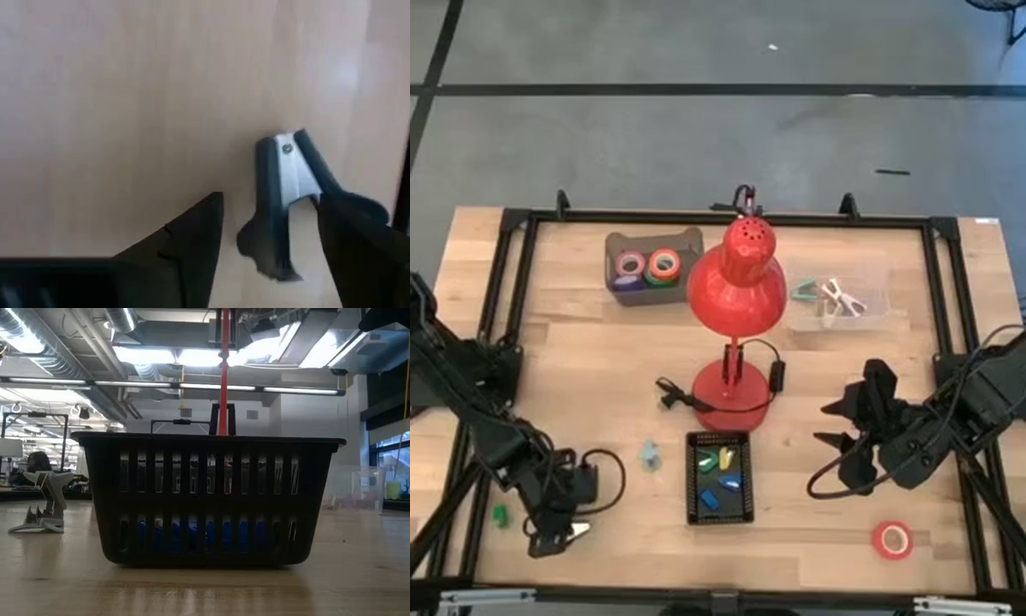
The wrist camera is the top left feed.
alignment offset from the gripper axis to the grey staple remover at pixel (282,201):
0.4 cm right / 0.7 cm up
